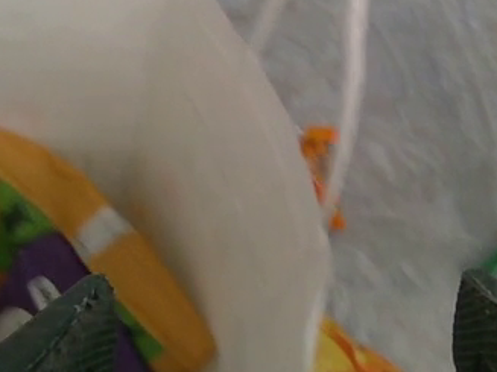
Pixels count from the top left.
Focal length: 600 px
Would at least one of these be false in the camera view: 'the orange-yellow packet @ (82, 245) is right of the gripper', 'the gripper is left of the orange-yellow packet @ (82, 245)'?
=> Yes.
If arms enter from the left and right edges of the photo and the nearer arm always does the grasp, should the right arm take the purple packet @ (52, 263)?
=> No.
